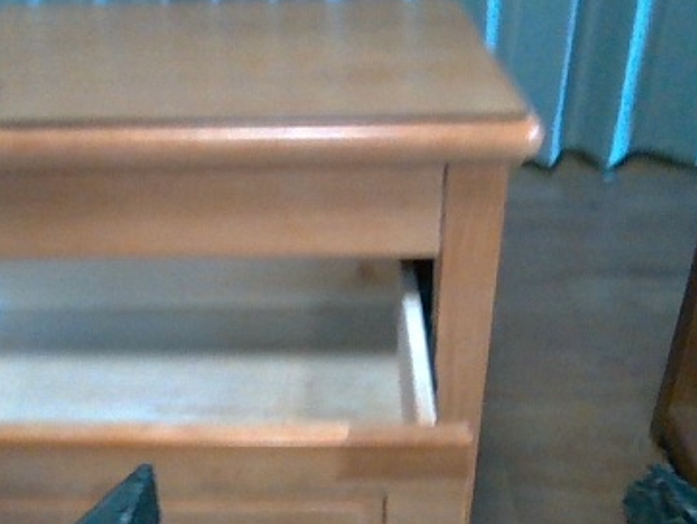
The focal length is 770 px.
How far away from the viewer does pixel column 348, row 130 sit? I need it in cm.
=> Around 43.9 cm
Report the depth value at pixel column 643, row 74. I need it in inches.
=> Around 60.2 in
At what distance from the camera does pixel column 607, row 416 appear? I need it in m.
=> Around 0.942 m
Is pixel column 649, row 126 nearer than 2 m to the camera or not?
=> Yep
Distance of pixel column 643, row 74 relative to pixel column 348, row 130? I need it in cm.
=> Around 126.5 cm
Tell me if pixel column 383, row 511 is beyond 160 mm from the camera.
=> Yep
